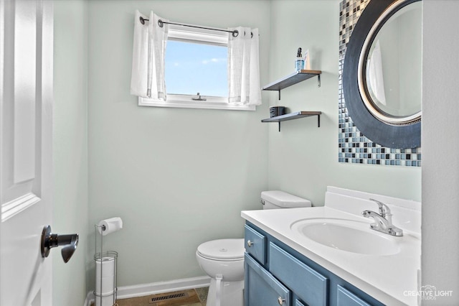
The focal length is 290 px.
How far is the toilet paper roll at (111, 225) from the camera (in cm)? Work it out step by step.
Endpoints: (97, 229), (122, 221)
Actual size ≈ 19.8 cm
Size in pixels = √((122 − 97)² + (229 − 221)²) = 26 px
Depth = focal length × actual size ÷ size in pixels = 290 × 19.8 ÷ 26 = 220.8 cm
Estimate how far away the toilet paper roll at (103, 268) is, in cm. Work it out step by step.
Endpoints: (103, 257), (103, 278)
Actual size ≈ 15.7 cm
Size in pixels = 278 − 257 = 21 px
Depth = focal length × actual size ÷ size in pixels = 290 × 15.7 ÷ 21 = 216.8 cm
